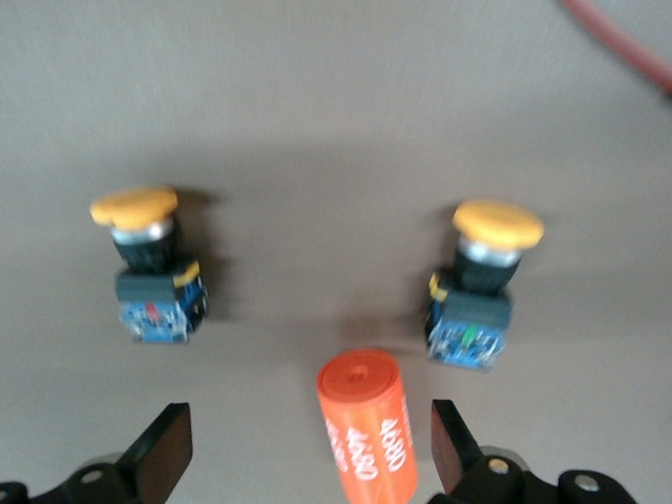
Approaching the orange cylinder at (360, 387) to sweep it over to the yellow button at (505, 226): come at it from the right or left, in camera terms? Answer: left
If the robot grabbed the yellow button at (505, 226) when it meant to grab the orange cylinder at (360, 387), did it err to the right or left? Answer: right
Were the photo printed and hung upside down on a wall, which of the yellow button at (505, 226) or the orange cylinder at (360, 387) would be seen nearer the floor? Answer: the yellow button
